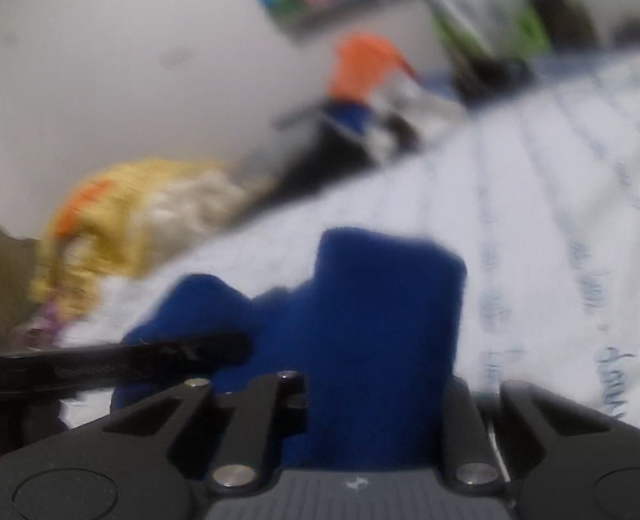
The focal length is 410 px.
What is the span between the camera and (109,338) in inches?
23.51

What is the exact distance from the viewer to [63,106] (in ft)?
6.229

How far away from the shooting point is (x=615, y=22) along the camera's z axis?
5.304ft

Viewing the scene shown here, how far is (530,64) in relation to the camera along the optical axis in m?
0.714

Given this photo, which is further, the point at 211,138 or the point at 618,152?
the point at 211,138

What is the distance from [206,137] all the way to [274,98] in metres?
0.421

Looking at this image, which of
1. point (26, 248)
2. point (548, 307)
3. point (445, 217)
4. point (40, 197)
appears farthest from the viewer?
point (40, 197)

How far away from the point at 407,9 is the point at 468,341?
2331mm

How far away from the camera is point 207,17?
188.4cm

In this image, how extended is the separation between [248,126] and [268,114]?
0.419ft

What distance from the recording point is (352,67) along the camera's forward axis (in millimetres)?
1381

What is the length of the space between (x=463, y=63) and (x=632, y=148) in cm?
60.8

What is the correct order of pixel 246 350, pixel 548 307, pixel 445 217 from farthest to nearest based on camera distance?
pixel 445 217 → pixel 548 307 → pixel 246 350

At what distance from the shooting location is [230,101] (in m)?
2.068

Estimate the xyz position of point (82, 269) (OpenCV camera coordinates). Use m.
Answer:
(-0.573, 0.023, 0.878)

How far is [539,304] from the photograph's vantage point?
22.8 cm

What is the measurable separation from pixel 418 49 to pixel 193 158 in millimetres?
1404

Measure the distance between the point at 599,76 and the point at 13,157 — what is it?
270.1 centimetres

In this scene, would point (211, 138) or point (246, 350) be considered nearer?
point (246, 350)

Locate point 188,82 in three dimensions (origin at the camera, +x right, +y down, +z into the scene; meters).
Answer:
(-0.718, -0.940, 1.993)

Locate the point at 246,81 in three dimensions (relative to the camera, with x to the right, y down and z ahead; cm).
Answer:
(-40.9, -94.5, 204.4)

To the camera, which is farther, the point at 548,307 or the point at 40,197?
the point at 40,197

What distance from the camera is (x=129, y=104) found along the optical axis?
1.976 metres
